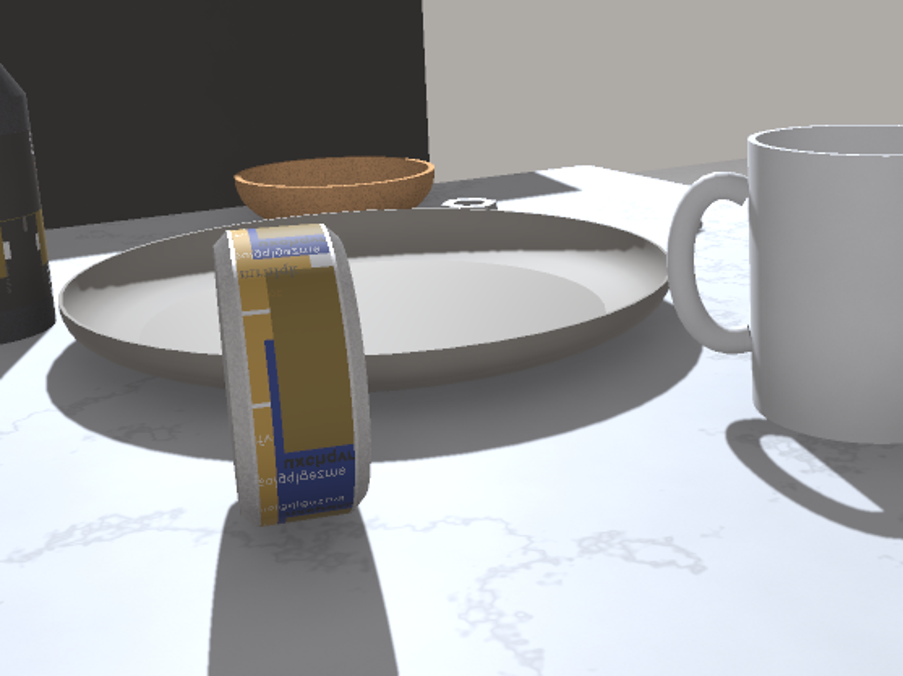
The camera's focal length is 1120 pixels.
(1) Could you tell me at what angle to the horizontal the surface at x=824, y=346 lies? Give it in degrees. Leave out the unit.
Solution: 87
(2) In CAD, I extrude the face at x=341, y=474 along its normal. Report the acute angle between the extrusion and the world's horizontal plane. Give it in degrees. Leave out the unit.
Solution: 23
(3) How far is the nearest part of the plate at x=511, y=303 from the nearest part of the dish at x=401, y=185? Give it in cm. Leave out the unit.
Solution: 4.7
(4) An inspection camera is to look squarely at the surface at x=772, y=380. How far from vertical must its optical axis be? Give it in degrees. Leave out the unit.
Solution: 87
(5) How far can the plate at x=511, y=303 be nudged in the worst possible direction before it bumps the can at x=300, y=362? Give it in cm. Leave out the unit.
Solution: 2.1
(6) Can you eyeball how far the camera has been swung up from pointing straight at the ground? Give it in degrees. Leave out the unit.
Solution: 73
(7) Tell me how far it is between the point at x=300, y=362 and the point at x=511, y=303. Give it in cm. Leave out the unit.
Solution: 26.1
